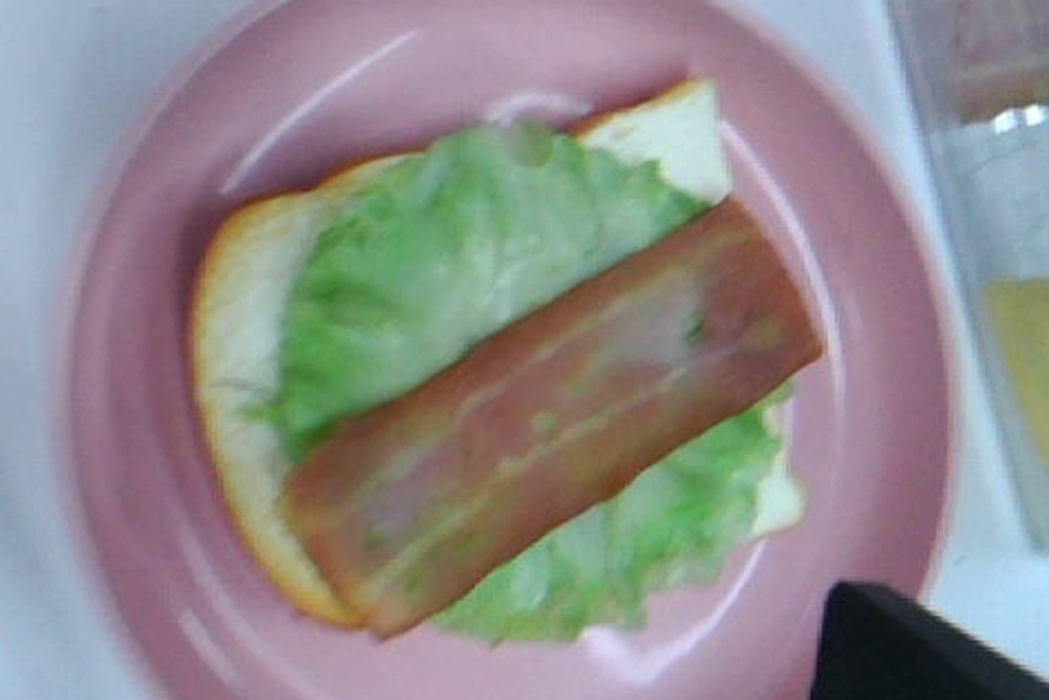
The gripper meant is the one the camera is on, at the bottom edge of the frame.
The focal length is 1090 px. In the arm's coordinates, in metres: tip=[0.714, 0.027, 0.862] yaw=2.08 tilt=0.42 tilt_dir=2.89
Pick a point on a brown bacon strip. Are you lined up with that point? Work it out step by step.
Brown bacon strip: pixel (436, 484)
Spot straight below the gripper: (235, 499)
Gap right in the image ≈ 0.038 m
Gap up in the image ≈ 0.004 m
Image right, in the arm's axes = (cos(yaw), sin(yaw)) = (cos(2.08), sin(2.08)) = (-0.487, 0.873)
Image up, in the arm's axes = (-sin(yaw), cos(yaw)) = (-0.873, -0.487)
Move = gap right × image right + gap up × image up = 0.038 × (-0.487, 0.873) + 0.004 × (-0.873, -0.487) = (-0.022, 0.031) m
Target = tip + move = (0.714, 0.027) + (-0.022, 0.031) = (0.692, 0.058) m
Distance to move = √((-0.022)² + 0.031²) = 0.038 m
Lined up (within 0.02 m)? 0.038 ≥ 0.02, so no
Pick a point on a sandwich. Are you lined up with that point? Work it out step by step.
Sandwich: pixel (500, 356)
Spot straight below the gripper: (235, 499)
Gap right in the image ≈ 0.052 m
Gap up in the image ≈ 0.029 m
Image right, in the arm's axes = (cos(yaw), sin(yaw)) = (cos(2.08), sin(2.08)) = (-0.487, 0.873)
Image up, in the arm's axes = (-sin(yaw), cos(yaw)) = (-0.873, -0.487)
Move = gap right × image right + gap up × image up = 0.052 × (-0.487, 0.873) + 0.029 × (-0.873, -0.487) = (-0.051, 0.031) m
Target = tip + move = (0.714, 0.027) + (-0.051, 0.031) = (0.663, 0.058) m
Distance to move = √((-0.051)² + 0.031²) = 0.060 m
Lined up (within 0.02 m)? 0.060 ≥ 0.02, so no
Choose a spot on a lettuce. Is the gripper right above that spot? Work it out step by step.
Lettuce: pixel (484, 224)
Spot straight below the gripper: (235, 499)
Gap right in the image ≈ 0.049 m
Gap up in the image ≈ 0.057 m
Image right, in the arm's axes = (cos(yaw), sin(yaw)) = (cos(2.08), sin(2.08)) = (-0.487, 0.873)
Image up, in the arm's axes = (-sin(yaw), cos(yaw)) = (-0.873, -0.487)
Move = gap right × image right + gap up × image up = 0.049 × (-0.487, 0.873) + 0.057 × (-0.873, -0.487) = (-0.074, 0.015) m
Target = tip + move = (0.714, 0.027) + (-0.074, 0.015) = (0.640, 0.042) m
Distance to move = √((-0.074)² + 0.015²) = 0.076 m
Lined up (within 0.02 m)? 0.076 ≥ 0.02, so no
